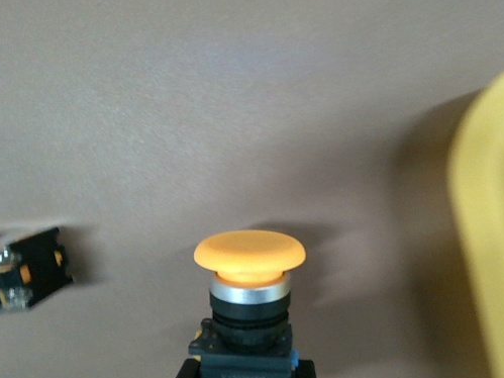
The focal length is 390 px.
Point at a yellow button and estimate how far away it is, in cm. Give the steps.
Position in the image: (250, 259)
Opposite edges: (195, 259), (304, 259)
Span in pixels = 304 - 195 = 109 px
True span ≈ 3.7 cm
Distance = focal length * true span / span in pixels = 390 * 3.7 / 109 = 13.2 cm
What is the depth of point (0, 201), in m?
0.183
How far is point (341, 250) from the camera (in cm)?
17.3
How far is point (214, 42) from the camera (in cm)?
15.7
